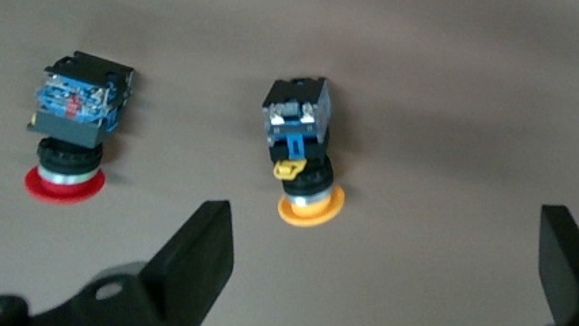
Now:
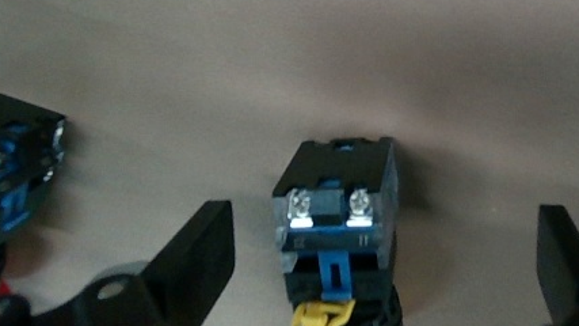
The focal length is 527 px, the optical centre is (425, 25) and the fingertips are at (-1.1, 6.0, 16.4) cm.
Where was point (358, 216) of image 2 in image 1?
[306, 117]
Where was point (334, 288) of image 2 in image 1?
[295, 153]
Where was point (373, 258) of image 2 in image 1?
[315, 138]
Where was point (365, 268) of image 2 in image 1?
[311, 143]
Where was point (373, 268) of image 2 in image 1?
[315, 143]
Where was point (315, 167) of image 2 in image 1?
[283, 93]
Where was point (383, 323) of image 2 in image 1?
[321, 174]
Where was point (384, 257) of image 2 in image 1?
[321, 137]
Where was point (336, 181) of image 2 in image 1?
[295, 99]
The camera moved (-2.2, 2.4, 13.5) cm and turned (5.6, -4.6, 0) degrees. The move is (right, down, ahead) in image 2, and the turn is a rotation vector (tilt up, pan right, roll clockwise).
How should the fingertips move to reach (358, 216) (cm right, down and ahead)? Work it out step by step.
Match in image 1: (306, 117)
Lens distortion: small
Corrected for the turn = (306, 117) rotated by (-5.6, 4.6, 0) degrees = (348, 169)
Shift in y = 169 - 216 = -47 px
Pixels from centre = 169 - 25 = 144 px
Depth = (focal length × move down - pixels from centre × move ahead) / shift = (527 × 2.4 - 144 × 13.5) / (-47) = (1264.8 - 1944) / (-47) = -679.2 / (-47) = 14.5 cm
Right of the camera = (x - centre x) × depth / focal length = (358 - 425) × 14.5 / 527 = -1.8 cm
Down from the camera = (y - centre y) × depth / focal length = (216 - 25) × 14.5 / 527 = 5.3 cm
From the fingertips = (right, down, depth) - fingertips = (-1.8, 5.3, 14.5) - (-1.1, 6.0, 16.4) = (-0.7, -0.7, -1.9) cm
Would closing now pinch that exact spot? yes
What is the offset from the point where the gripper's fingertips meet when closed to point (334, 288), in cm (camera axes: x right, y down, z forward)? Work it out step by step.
Match in image 1: (295, 153)
Lens distortion: small
Corrected for the turn = (295, 153) rotated by (-5.6, 4.6, 0) degrees = (336, 206)
Shift in y = 206 - 288 = -82 px
Pixels from centre = 206 - 25 = 181 px
Depth = (focal length × move down - pixels from centre × move ahead) / shift = (527 × 2.4 - 181 × 13.5) / (-82) = (1264.8 - 2443.5) / (-82) = -1178.7 / (-82) = 14.4 cm
Right of the camera = (x - centre x) × depth / focal length = (334 - 425) × 14.4 / 527 = -2.5 cm
Down from the camera = (y - centre y) × depth / focal length = (288 - 25) × 14.4 / 527 = 7.2 cm
From the fingertips = (right, down, depth) - fingertips = (-2.5, 7.2, 14.4) - (-1.1, 6.0, 16.4) = (-1.4, 1.2, -2.0) cm
Would closing now pinch that exact spot? maybe
